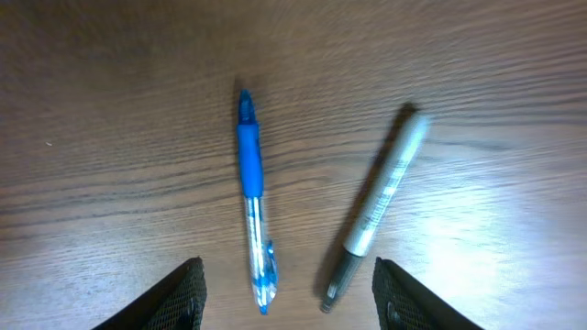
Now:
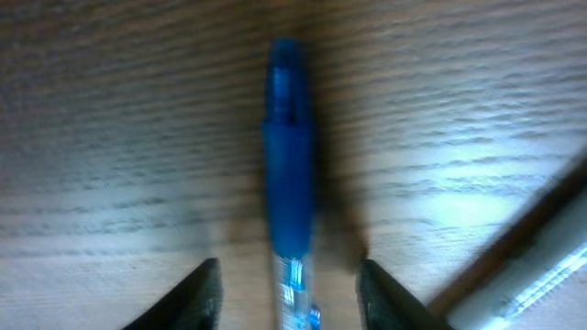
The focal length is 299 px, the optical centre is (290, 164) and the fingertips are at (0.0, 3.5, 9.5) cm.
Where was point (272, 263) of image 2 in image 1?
[244, 206]
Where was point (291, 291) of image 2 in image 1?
[254, 222]
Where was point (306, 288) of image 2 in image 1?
[262, 220]
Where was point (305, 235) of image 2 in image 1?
[261, 184]
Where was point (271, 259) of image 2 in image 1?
[243, 204]
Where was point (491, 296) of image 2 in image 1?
[360, 220]
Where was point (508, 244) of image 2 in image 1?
[367, 191]
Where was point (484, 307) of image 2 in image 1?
[358, 227]
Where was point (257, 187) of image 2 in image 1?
[234, 162]
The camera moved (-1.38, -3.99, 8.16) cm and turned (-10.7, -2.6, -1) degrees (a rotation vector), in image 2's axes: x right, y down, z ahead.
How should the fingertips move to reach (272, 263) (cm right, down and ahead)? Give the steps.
Match in image 1: (244, 206)
Lens distortion: small
Without the rotation = (244, 206) rotated by (10.7, 2.6, 1) degrees = (258, 149)
Disparity in y = 149 - 263 = -114 px
Pixels from centre = 149 - 164 = -15 px
Depth = (focal length * move down - pixels from centre * move ahead) / disparity = (299 * (-3.99) - (-15) * 8.16) / (-114) = (-1193.01 - (-122.4)) / (-114) = -1070.61 / (-114) = 9.4 cm
Right of the camera = (x - centre x) * depth / focal length = (272 - 290) * 9.4 / 299 = -0.6 cm
Down from the camera = (y - centre y) * depth / focal length = (263 - 164) * 9.4 / 299 = 3.1 cm
From the fingertips = (right, down, depth) - fingertips = (-0.6, 3.1, 9.4) - (0.0, 3.5, 9.5) = (-0.6, -0.4, -0.1) cm
Between the fingers? yes
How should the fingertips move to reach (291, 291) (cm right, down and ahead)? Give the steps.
Match in image 1: (254, 222)
Lens distortion: small
Without the rotation = (254, 222) rotated by (10.7, 2.6, 1) degrees = (268, 165)
Disparity in y = 165 - 291 = -126 px
Pixels from centre = 165 - 164 = 1 px
Depth = (focal length * move down - pixels from centre * move ahead) / disparity = (299 * (-3.99) - 1 * 8.16) / (-126) = (-1193.01 - 8.16) / (-126) = -1201.17 / (-126) = 9.5 cm
Right of the camera = (x - centre x) * depth / focal length = (291 - 290) * 9.5 / 299 = 0.0 cm
Down from the camera = (y - centre y) * depth / focal length = (291 - 164) * 9.5 / 299 = 4.0 cm
From the fingertips = (right, down, depth) - fingertips = (0.0, 4.0, 9.5) - (0.0, 3.5, 9.5) = (0.0, 0.5, 0.0) cm
Between the fingers? yes
